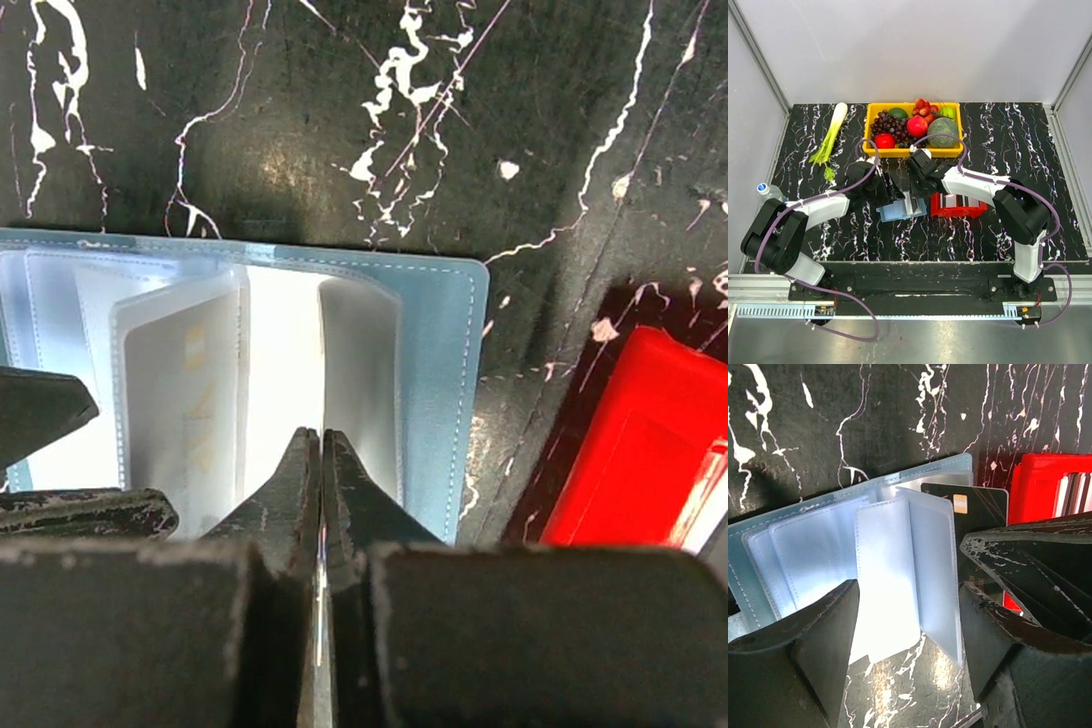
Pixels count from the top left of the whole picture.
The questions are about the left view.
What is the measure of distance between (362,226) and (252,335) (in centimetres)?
4.6

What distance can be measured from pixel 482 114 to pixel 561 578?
0.445 feet

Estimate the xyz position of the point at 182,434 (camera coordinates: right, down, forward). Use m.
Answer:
(-0.054, 0.021, 0.173)

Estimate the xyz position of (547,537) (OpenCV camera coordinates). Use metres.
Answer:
(0.046, 0.044, 0.152)

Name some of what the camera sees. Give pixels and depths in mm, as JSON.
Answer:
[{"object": "red tray", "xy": [628, 441], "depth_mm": 131}, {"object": "white card", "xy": [181, 409], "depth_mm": 170}]

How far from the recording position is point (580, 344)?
16.1 cm

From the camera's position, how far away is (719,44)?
5.27 inches

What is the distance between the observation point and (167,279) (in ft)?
0.569

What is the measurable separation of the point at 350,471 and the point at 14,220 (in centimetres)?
14.3

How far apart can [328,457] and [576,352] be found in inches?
3.07

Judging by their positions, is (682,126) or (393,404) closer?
(682,126)

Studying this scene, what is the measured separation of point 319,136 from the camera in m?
0.156

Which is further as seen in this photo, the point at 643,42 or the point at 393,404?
the point at 393,404

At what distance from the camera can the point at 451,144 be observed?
150 millimetres

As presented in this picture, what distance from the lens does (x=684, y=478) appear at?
0.122 meters

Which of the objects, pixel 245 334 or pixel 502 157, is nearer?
pixel 502 157

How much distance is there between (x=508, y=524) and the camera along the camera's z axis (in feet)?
0.603

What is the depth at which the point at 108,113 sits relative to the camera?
164mm
